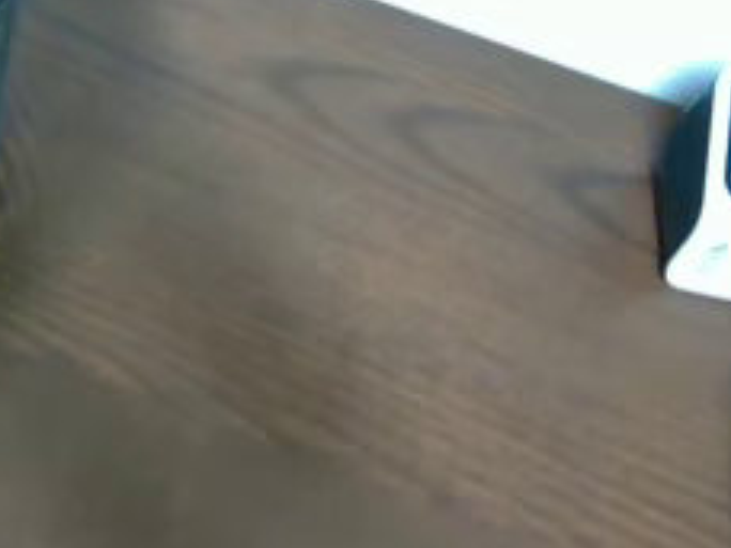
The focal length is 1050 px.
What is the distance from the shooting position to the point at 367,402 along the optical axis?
593 mm

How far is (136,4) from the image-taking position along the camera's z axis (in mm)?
696

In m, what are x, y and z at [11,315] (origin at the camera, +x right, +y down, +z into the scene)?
(-0.194, 0.022, 0.550)

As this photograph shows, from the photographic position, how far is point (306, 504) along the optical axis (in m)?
0.550

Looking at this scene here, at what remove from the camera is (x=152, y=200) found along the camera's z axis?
61.8 cm

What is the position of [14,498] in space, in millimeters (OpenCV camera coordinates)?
(-175, 113, 498)

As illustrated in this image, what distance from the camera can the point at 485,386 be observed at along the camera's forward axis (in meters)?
0.624

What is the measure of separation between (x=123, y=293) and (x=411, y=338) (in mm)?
169

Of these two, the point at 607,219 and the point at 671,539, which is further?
the point at 607,219

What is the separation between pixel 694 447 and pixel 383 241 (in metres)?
0.212

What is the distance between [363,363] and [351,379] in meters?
0.014

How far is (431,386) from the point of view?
2.010ft

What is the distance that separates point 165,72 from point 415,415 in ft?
0.889

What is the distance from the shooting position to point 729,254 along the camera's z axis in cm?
68.1

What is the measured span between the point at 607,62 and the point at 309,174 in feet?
0.788

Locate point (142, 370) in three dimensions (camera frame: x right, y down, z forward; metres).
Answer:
(-0.121, 0.052, 0.559)

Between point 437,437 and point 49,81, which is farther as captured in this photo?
point 49,81

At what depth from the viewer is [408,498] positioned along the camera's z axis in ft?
1.871

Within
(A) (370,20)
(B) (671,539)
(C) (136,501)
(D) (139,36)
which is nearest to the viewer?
(C) (136,501)

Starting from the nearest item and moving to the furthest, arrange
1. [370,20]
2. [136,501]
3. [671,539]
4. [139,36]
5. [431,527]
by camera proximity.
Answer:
[136,501] < [431,527] < [671,539] < [139,36] < [370,20]

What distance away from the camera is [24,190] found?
0.594 m

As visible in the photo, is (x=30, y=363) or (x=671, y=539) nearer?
(x=30, y=363)

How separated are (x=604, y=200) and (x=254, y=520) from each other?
33.0 cm
